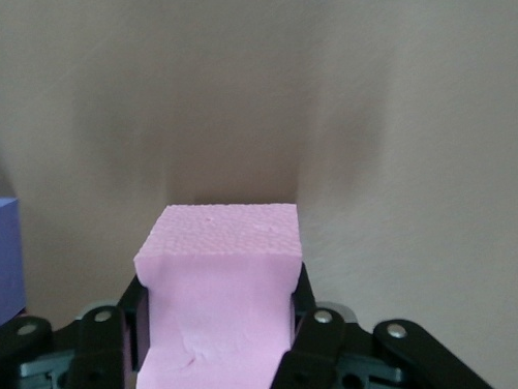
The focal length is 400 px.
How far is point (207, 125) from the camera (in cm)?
19.0
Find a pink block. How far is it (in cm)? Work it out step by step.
Location: (218, 265)
Edges: (148, 298), (289, 296)
Size in the image = sqrt((289 - 148)^2 + (298 - 296)^2) = 141 px
Actual size ≈ 4.7 cm
Distance from the camera = focal length * actual size / size in the image = 400 * 4.7 / 141 = 13.3 cm
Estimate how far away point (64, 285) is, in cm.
21.0
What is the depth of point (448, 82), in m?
0.18
